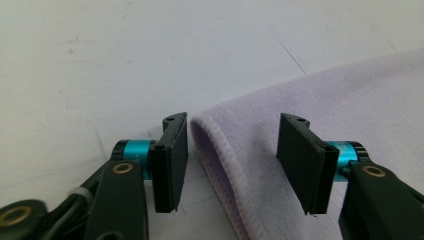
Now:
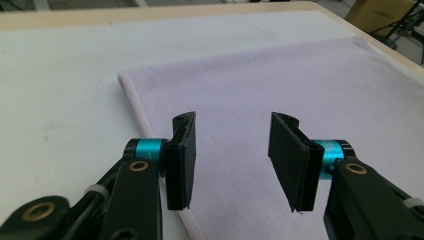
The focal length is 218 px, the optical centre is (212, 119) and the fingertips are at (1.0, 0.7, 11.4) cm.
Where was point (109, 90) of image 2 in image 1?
[140, 14]
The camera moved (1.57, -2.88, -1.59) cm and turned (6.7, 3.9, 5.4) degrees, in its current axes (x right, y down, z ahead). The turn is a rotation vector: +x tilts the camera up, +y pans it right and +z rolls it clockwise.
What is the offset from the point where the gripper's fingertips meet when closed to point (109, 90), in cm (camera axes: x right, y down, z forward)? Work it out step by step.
In image 1: (140, 14)
Lens distortion: small
Corrected for the turn = (140, 14) rotated by (-6.7, -3.9, -5.4) degrees = (119, 49)
Disparity in y = 49 - 90 = -41 px
Pixels from centre = 49 - 119 = -70 px
Depth = (focal length * move down - pixels from centre * move ahead) / disparity = (218 * (-2.88) - (-70) * (-1.59)) / (-41) = (-627.84 - 111.3) / (-41) = -739.14 / (-41) = 18.0 cm
Right of the camera = (x - centre x) * depth / focal length = (109 - 212) * 18.0 / 218 = -8.5 cm
Down from the camera = (y - centre y) * depth / focal length = (90 - 119) * 18.0 / 218 = -2.4 cm
From the fingertips = (right, down, depth) - fingertips = (-8.5, -2.4, 18.0) - (1.0, 0.7, 11.4) = (-9.5, -3.1, 6.6) cm
Would closing now pinch that exact spot? no
